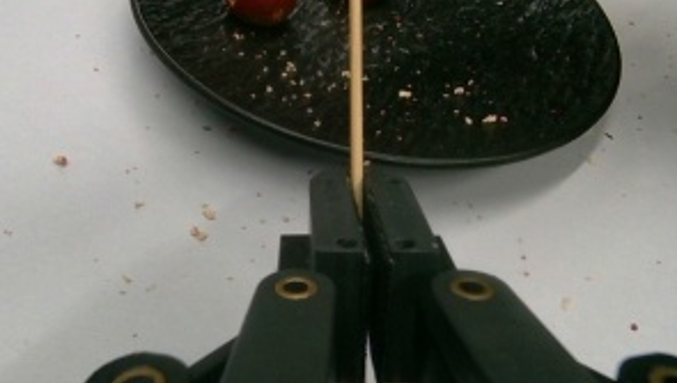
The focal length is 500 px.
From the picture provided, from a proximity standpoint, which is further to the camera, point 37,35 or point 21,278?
point 37,35

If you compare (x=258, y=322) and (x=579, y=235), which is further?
(x=579, y=235)

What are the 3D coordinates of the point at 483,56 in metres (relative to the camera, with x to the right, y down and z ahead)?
(0.062, -0.059, 0.219)

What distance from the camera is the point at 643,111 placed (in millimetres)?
230

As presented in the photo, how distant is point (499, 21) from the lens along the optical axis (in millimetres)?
238

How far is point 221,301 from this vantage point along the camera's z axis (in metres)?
0.14

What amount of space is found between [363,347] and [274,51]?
142mm

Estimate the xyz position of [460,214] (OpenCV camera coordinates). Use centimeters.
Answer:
(4.1, 0.8, 17.5)

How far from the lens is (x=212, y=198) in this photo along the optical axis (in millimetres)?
161

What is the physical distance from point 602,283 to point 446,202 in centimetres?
5.5

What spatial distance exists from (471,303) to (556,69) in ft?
0.57

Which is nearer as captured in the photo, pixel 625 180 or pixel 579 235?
pixel 579 235

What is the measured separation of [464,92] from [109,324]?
150 millimetres

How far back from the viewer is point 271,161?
0.17 m

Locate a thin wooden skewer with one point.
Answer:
(356,53)

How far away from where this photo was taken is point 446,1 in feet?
0.80

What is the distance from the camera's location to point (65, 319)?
0.423ft

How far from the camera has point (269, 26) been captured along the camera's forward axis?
8.07 inches
